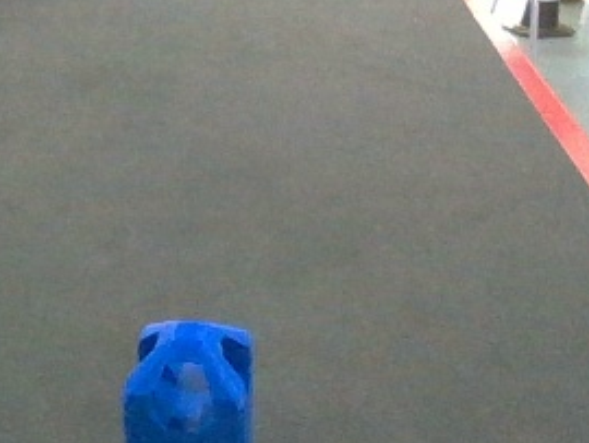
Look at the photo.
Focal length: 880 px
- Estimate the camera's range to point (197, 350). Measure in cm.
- The depth is 31.8 cm.
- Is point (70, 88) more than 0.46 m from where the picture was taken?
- Yes
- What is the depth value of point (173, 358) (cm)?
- 31.6 cm or so.
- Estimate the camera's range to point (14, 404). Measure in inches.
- About 16.8 in from the camera.
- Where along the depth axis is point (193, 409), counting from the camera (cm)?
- Maybe 31.6 cm.
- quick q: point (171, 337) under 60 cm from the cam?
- Yes
